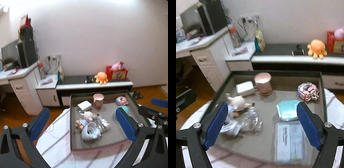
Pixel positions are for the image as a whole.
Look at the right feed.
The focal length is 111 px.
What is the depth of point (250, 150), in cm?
20.1
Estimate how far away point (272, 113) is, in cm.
26.7
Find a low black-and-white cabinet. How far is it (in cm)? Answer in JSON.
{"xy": [308, 59], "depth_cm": 91.3}
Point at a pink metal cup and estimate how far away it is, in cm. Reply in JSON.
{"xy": [263, 83], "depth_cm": 28.9}
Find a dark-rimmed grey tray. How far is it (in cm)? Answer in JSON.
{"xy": [264, 148], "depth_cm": 20.0}
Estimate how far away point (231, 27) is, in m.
1.185
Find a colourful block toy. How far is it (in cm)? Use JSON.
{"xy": [308, 90], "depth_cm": 26.5}
